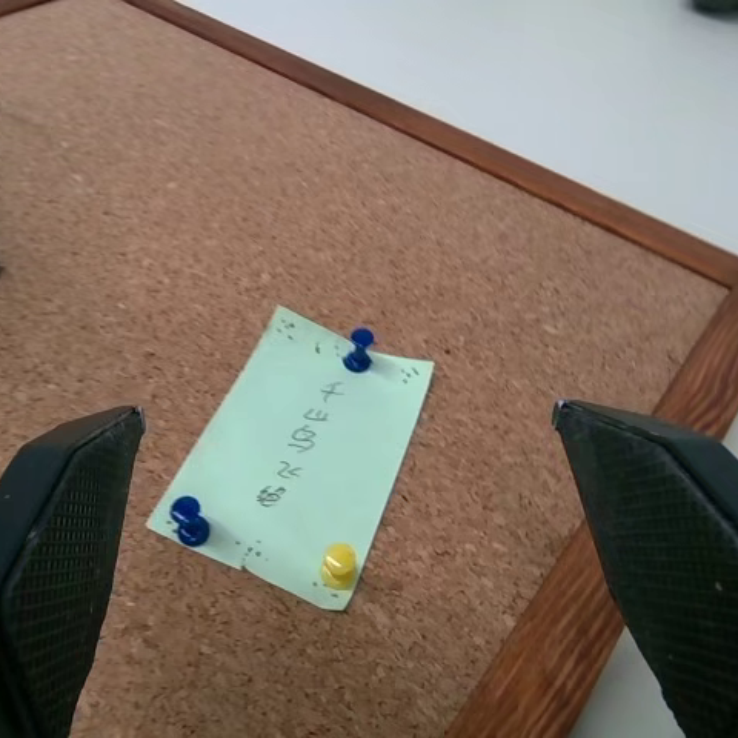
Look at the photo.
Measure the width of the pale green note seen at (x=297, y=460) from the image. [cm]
Around 5.1 cm, I'd say.
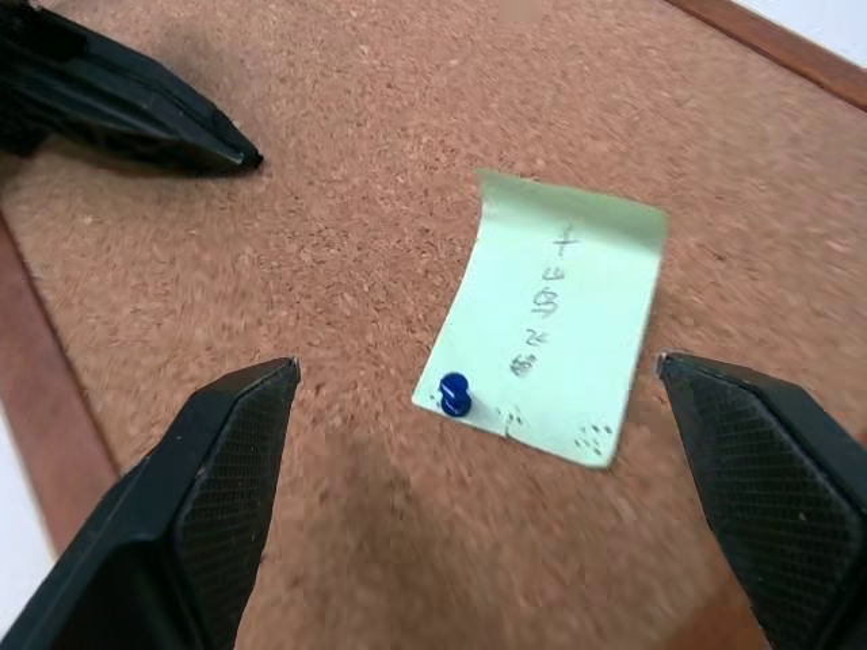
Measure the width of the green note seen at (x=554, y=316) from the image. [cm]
Around 5.2 cm, I'd say.
